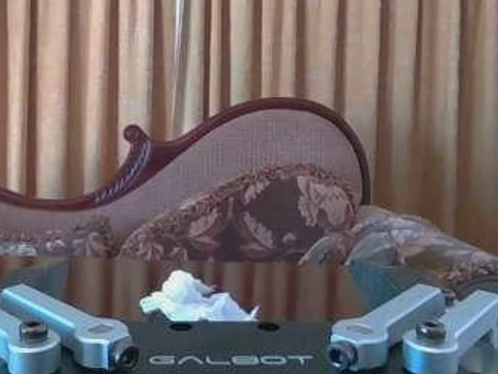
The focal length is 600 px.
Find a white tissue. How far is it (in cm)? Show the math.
Location: (185, 300)
Edge pixels: (160, 291), (255, 315)
Size in pixels = √((255 − 160)² + (315 − 291)²) = 98 px
Real size ≈ 10.5 cm
Distance from the camera = focal length × real size / size in pixels = 600 × 10.5 / 98 = 64.3 cm
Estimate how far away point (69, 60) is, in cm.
253.9
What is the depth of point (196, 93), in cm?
253.9
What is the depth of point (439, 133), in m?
2.558
